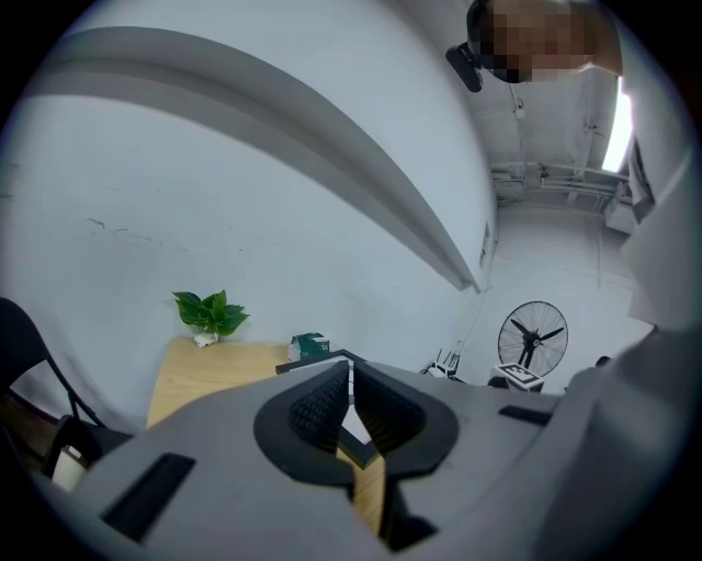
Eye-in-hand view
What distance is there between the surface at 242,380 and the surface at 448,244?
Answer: ~51.2 inches
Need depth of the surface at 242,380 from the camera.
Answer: ~13.1 inches
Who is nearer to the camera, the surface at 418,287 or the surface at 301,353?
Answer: The surface at 301,353
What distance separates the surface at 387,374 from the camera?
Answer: ~3.4 inches
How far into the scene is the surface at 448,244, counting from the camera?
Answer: ~41.7 inches
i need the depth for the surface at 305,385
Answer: ~3.0 inches
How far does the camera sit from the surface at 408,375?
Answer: ~3.3 inches
